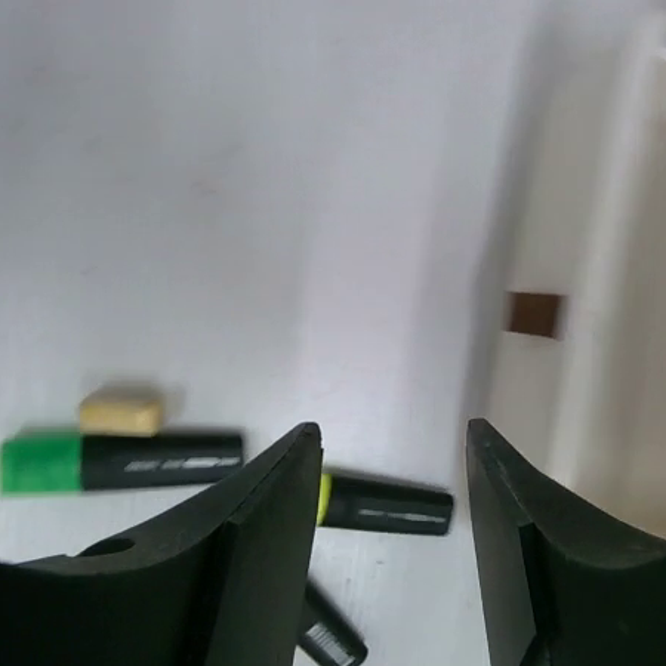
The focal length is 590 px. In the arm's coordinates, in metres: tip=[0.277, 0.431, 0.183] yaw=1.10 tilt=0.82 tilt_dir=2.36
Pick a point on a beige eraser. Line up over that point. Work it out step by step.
Beige eraser: pixel (107, 413)
Where the gripper would land: (310, 368)
Gap right in the picture ~ -0.092 m
Gap up in the picture ~ -0.014 m
Picture right, in the arm's axes = (cos(yaw), sin(yaw)) = (cos(1.10), sin(1.10)) = (0.454, 0.891)
Picture up, in the arm's axes = (-sin(yaw), cos(yaw)) = (-0.891, 0.454)
Move = gap right * picture right + gap up * picture up = -0.092 * (0.454, 0.891) + (-0.014) * (-0.891, 0.454) = (-0.029, -0.088) m
Goal = tip + move = (0.277, 0.431) + (-0.029, -0.088) = (0.248, 0.343) m
Distance to move = sqrt((-0.029)**2 + (-0.088)**2) = 0.093 m
Lined up to begin with (within 0.02 m)? 0.093 >= 0.02, so no
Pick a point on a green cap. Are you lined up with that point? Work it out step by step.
Green cap: pixel (37, 462)
Where the gripper would land: (310, 368)
Gap right in the picture ~ -0.122 m
Gap up in the picture ~ -0.035 m
Picture right, in the arm's axes = (cos(yaw), sin(yaw)) = (cos(1.10), sin(1.10)) = (0.454, 0.891)
Picture up, in the arm's axes = (-sin(yaw), cos(yaw)) = (-0.891, 0.454)
Move = gap right * picture right + gap up * picture up = -0.122 * (0.454, 0.891) + (-0.035) * (-0.891, 0.454) = (-0.024, -0.125) m
Goal = tip + move = (0.277, 0.431) + (-0.024, -0.125) = (0.253, 0.306) m
Distance to move = sqrt((-0.024)**2 + (-0.125)**2) = 0.127 m
Lined up (within 0.02 m)? 0.127 >= 0.02, so no
